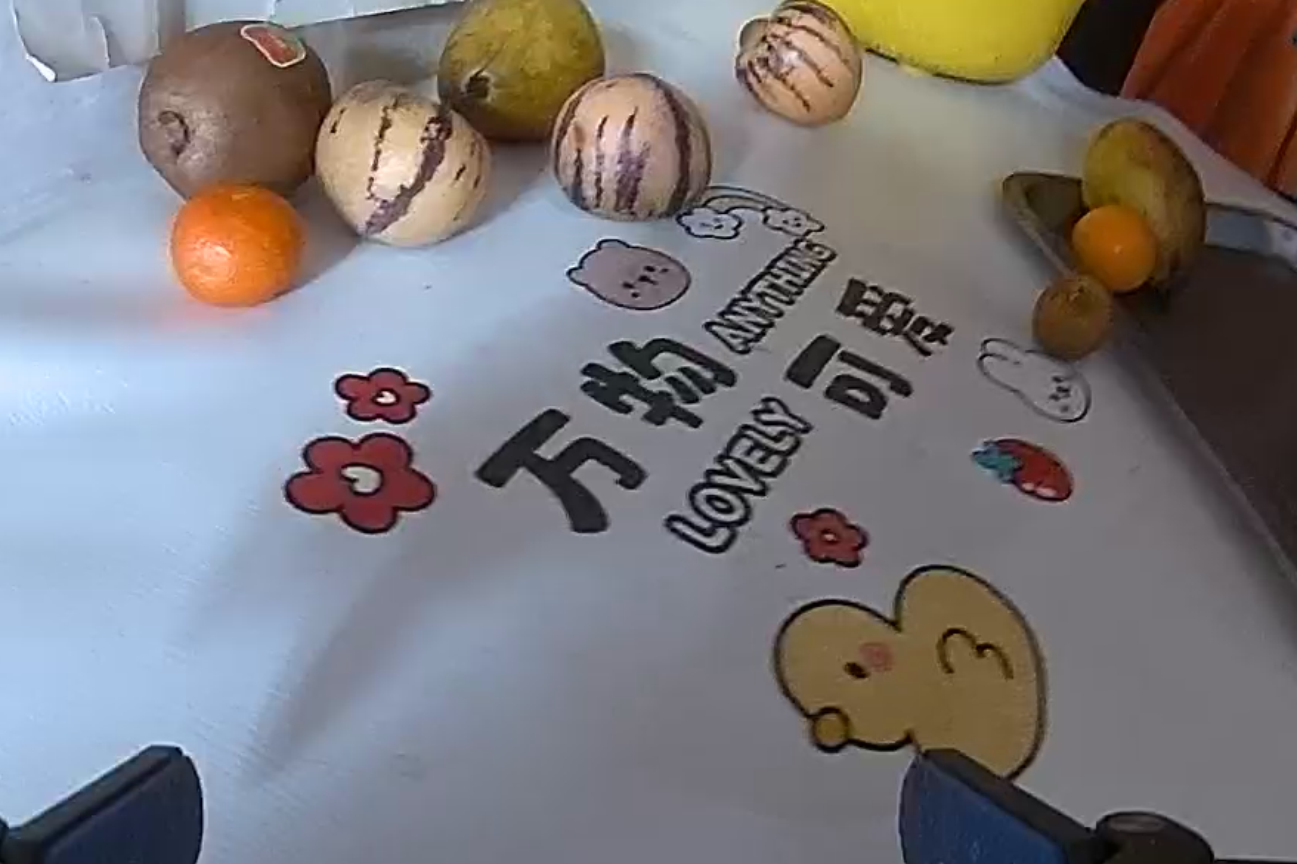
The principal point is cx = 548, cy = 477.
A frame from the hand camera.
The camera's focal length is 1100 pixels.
Taking the camera as the origin, where is the striped pepino melon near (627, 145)? Express it as x, y, z in cm along x right, y down, z forward.
(2.3, -10.6, 32.1)
